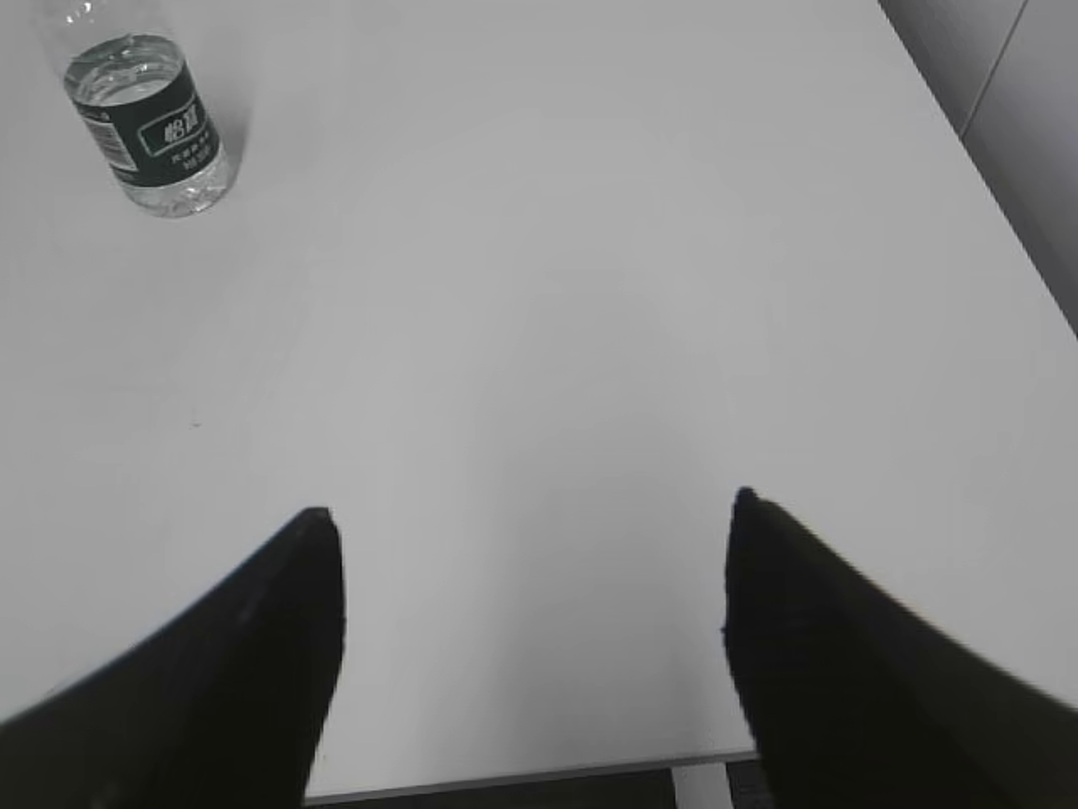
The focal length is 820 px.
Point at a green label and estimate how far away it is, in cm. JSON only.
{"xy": [159, 139], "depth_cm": 42.6}
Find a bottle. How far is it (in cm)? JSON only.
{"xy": [113, 51], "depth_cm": 37.9}
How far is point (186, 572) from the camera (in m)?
0.35
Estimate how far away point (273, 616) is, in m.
0.09
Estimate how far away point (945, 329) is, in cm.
41.6
